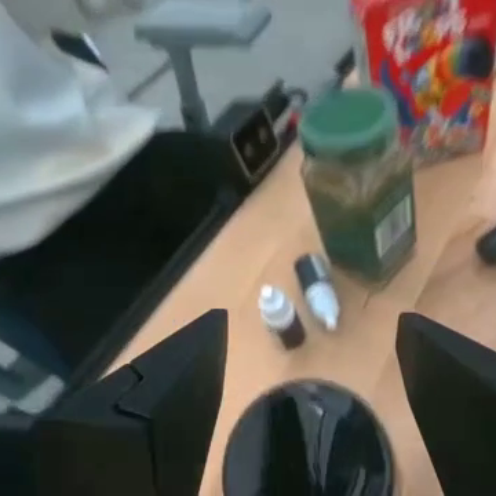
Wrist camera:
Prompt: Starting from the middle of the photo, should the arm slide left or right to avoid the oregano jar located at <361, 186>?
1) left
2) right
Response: 1) left

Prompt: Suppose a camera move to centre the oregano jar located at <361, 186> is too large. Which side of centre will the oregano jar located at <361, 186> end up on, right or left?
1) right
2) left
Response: 2) left

